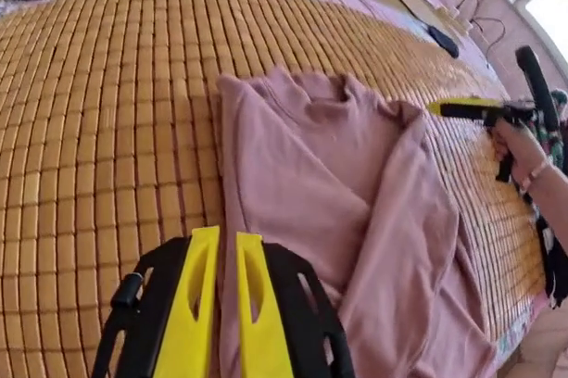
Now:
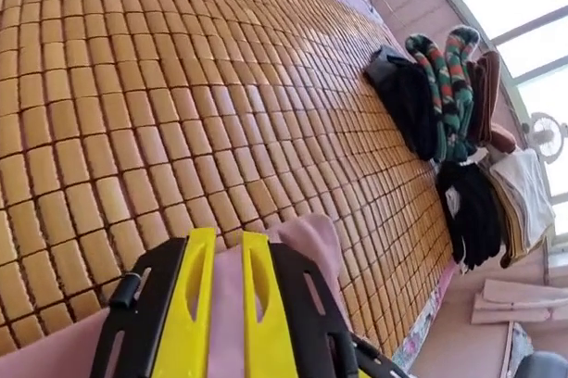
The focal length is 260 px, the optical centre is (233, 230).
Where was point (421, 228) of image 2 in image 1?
[519, 258]
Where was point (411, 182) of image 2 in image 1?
[518, 217]
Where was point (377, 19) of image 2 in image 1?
[493, 76]
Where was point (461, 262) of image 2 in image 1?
[551, 296]
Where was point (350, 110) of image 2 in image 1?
[481, 159]
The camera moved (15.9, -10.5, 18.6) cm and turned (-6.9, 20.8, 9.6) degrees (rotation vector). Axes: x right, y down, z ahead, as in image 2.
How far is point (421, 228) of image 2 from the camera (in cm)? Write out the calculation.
Same point in image 1: (519, 258)
Lens distortion: too large to triangulate
Depth ≈ 42.9 cm
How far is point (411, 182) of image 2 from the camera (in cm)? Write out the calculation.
Same point in image 1: (518, 217)
Lens distortion: too large to triangulate
Depth ≈ 44.5 cm
